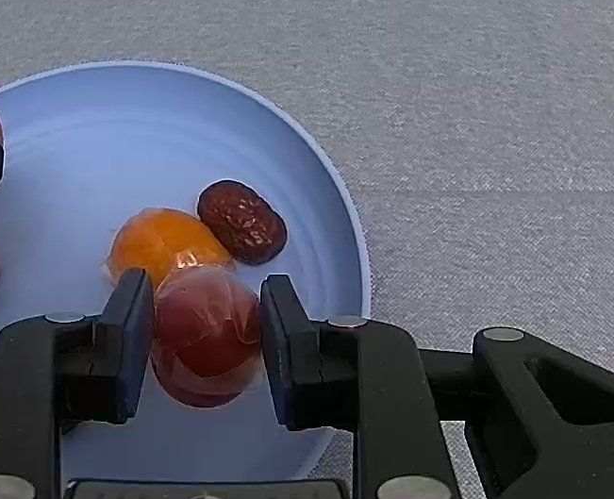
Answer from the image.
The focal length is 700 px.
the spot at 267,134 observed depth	24.4 cm
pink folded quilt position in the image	can't see any pink folded quilt
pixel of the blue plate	309,153
